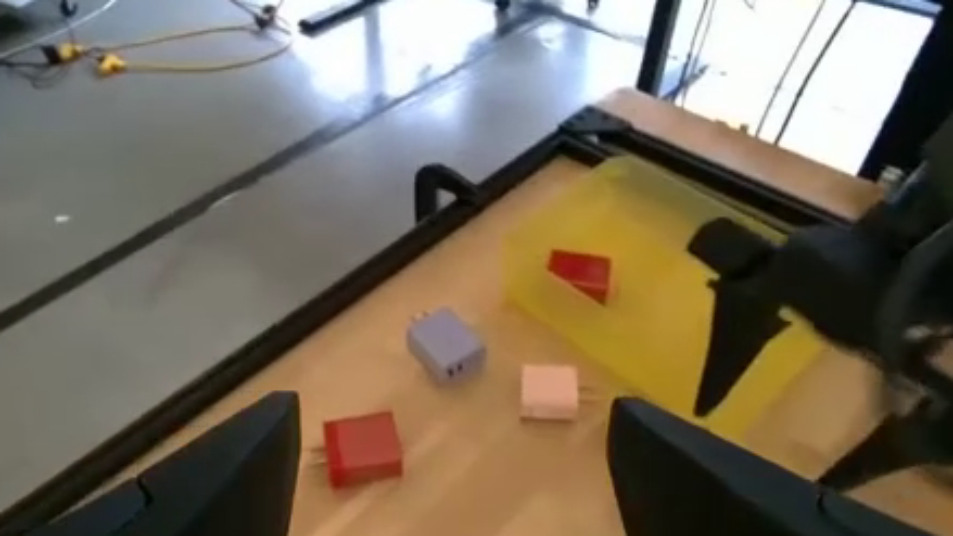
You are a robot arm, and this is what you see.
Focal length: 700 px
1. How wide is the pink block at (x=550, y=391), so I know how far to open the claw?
4.6cm
